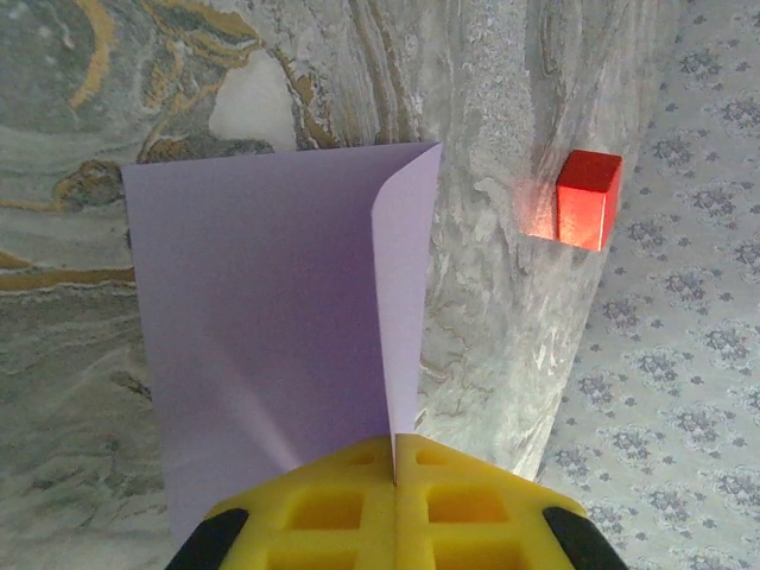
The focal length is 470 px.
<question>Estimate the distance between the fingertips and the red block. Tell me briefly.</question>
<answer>approx 0.233 m</answer>
